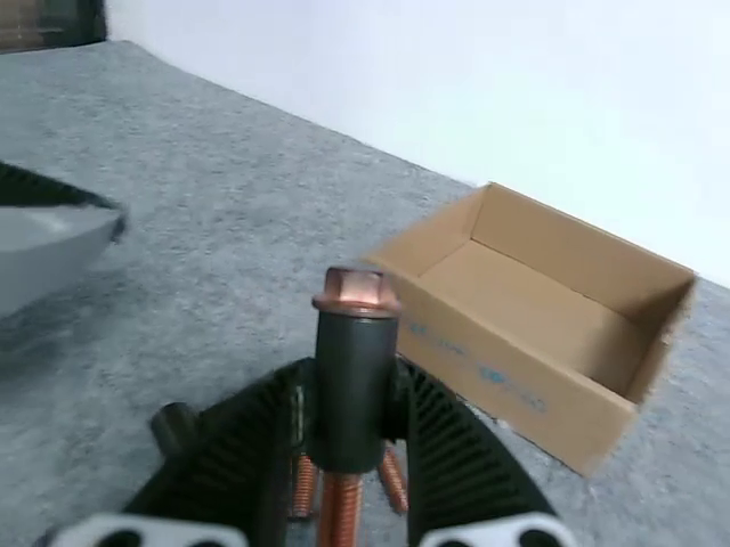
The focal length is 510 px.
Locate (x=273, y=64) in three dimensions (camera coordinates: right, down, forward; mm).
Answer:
(-113, -224, 550)

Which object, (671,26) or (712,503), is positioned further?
(671,26)

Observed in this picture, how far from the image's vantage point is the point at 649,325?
346 millimetres

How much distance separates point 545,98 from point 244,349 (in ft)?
1.025

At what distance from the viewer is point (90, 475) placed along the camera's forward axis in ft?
0.688

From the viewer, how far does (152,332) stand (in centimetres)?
27.7

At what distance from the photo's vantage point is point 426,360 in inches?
11.04

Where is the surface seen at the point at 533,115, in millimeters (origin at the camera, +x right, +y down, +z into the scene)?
(129, -133, 432)

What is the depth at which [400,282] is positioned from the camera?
0.268 meters

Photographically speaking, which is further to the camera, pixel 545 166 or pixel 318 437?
pixel 545 166

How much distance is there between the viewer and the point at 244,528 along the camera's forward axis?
76mm

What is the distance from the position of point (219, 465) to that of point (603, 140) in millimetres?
409

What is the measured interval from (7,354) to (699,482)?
34.5 centimetres

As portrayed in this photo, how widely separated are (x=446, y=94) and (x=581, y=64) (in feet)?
0.380

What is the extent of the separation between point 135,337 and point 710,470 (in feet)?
0.999

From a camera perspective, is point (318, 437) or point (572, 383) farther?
point (572, 383)

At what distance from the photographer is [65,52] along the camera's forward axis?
61.3cm

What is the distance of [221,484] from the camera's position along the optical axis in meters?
0.083

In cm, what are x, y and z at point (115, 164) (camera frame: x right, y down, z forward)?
(-21.1, -8.8, 41.5)

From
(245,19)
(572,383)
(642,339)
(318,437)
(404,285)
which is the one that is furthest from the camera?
(245,19)

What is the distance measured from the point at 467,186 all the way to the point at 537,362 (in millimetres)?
280

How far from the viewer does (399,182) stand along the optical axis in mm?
469

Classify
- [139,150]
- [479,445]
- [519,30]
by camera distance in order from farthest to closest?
[139,150], [519,30], [479,445]
